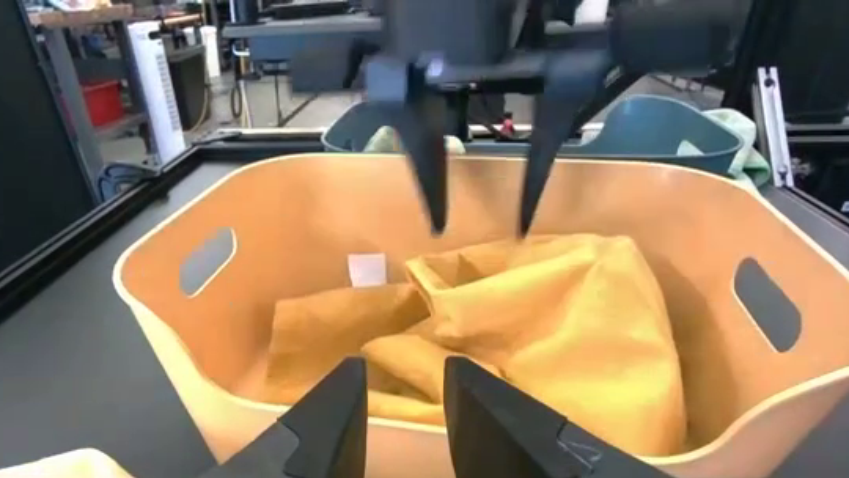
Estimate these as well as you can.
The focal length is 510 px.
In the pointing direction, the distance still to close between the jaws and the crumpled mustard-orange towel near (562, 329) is 10.5 centimeters.
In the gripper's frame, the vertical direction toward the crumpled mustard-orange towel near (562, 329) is down.
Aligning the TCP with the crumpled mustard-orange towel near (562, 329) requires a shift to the right.
